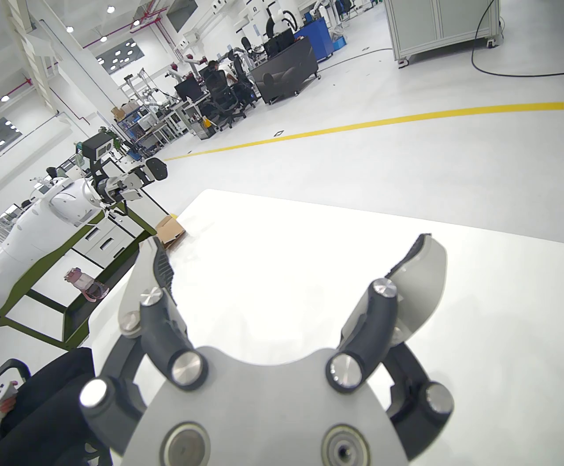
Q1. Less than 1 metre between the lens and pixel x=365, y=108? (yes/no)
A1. no

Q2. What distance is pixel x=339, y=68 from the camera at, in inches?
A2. around 132.2 inches

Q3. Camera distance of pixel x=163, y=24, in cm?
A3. around 571.1 centimetres

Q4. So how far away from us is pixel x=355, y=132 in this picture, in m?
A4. around 1.848 metres

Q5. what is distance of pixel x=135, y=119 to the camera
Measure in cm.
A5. around 472.3 centimetres

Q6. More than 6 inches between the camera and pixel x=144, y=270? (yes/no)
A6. no

